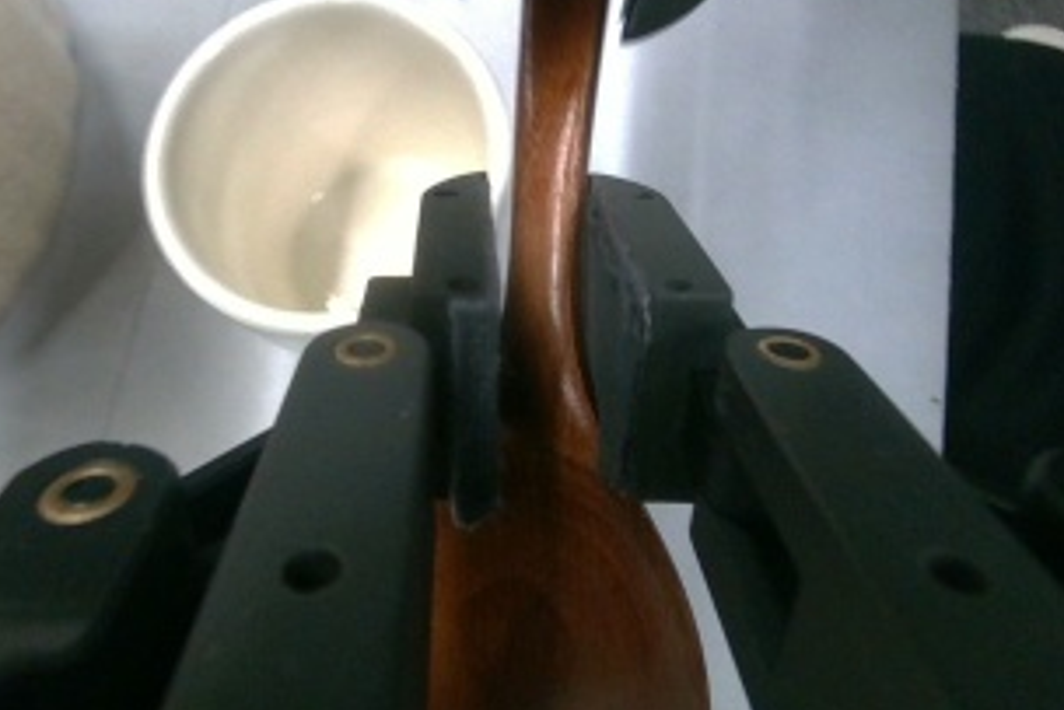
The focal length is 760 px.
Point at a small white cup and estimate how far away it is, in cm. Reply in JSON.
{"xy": [330, 110], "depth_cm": 16.5}
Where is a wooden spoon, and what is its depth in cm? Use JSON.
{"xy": [568, 585], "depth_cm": 9.8}
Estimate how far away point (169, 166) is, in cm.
13.2
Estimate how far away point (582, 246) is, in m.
0.10
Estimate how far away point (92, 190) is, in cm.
20.5
